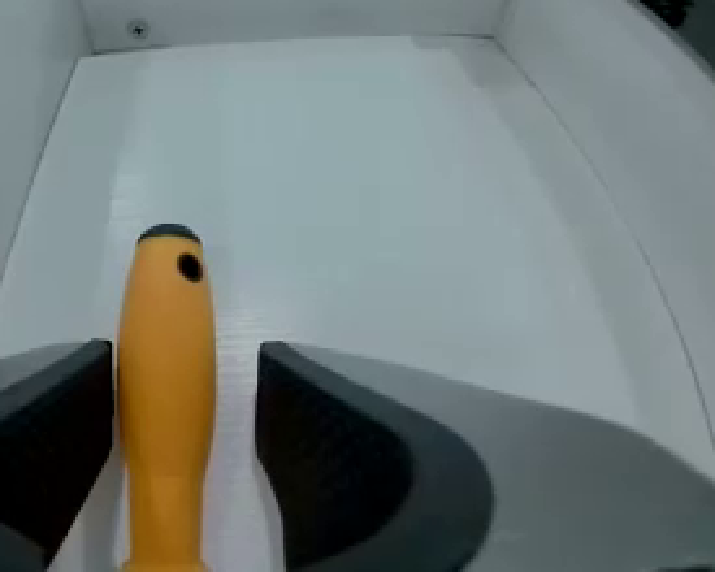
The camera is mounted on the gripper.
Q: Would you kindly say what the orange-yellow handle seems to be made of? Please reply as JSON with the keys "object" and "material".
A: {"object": "orange-yellow handle", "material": "plastic"}
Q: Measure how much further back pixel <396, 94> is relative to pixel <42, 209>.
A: ~2.9 inches
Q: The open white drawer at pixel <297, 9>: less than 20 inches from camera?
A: yes
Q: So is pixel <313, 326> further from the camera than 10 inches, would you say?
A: no
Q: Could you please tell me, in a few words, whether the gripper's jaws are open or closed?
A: Open, with a gap between them
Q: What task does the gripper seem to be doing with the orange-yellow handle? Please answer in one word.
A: Grasping
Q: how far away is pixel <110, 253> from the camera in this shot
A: ~4.7 inches
